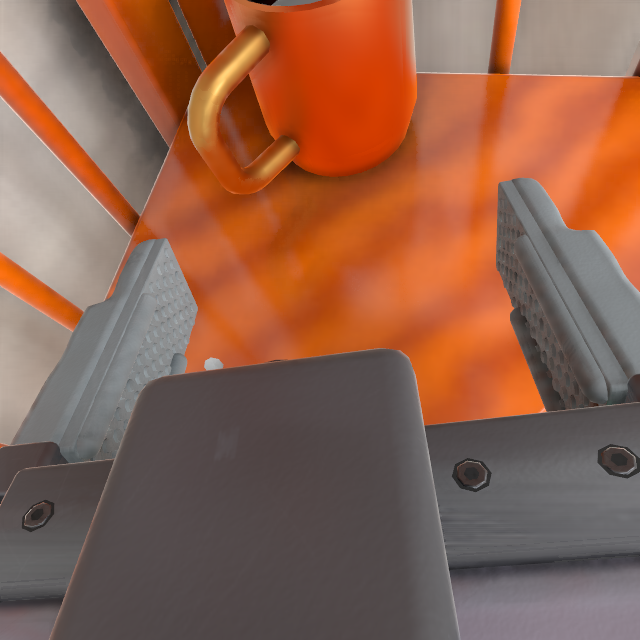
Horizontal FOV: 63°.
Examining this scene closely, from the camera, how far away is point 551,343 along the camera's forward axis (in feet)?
0.372

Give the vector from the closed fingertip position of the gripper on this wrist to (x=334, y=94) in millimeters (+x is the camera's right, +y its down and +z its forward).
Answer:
(1, -65, 41)

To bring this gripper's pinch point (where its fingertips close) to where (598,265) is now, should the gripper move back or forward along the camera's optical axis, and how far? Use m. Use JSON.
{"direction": "back", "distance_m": 0.050}

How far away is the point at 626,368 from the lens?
3.39 inches

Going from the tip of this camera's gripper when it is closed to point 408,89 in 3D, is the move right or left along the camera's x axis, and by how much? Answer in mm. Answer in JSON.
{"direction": "right", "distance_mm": 33}

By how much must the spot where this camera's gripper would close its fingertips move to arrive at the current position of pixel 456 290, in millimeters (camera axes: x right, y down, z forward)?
(51, 9, 54)

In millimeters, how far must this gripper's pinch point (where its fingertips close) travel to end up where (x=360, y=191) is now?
93

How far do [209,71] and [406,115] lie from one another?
3.60 inches

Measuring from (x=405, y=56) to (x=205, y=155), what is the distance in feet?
0.287

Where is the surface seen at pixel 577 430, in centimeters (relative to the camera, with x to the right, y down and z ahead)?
(3.4, 1.5, 6.9)

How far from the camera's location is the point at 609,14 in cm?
26.8

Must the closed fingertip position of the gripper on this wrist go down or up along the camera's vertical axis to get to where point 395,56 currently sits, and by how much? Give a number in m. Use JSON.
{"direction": "up", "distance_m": 0.079}

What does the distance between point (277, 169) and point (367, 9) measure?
0.235ft

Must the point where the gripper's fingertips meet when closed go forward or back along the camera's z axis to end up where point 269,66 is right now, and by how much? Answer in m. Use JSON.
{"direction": "forward", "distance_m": 0.037}

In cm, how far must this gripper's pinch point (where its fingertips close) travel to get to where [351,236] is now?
7.6

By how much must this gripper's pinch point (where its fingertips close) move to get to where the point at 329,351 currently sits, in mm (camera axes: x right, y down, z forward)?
(0, 33, 54)

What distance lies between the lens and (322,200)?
0.794 ft

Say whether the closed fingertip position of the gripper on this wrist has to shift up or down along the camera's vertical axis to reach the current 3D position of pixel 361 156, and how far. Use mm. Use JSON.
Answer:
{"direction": "up", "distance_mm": 51}

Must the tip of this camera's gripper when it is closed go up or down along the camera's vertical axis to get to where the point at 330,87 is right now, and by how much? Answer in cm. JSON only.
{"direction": "up", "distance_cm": 6.6}

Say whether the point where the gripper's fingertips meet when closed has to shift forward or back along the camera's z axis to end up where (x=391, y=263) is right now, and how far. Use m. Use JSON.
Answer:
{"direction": "forward", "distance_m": 0.065}
